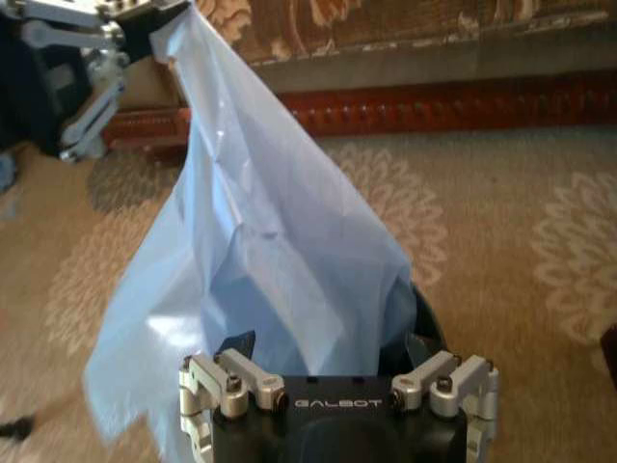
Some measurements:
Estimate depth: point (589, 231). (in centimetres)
59.1 centimetres.
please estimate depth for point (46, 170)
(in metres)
1.011 metres.
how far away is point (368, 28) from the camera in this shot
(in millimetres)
517 millimetres.
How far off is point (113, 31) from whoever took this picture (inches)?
8.2 inches.
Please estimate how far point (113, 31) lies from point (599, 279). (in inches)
28.9 inches.
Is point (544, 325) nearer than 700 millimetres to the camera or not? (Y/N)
Y.
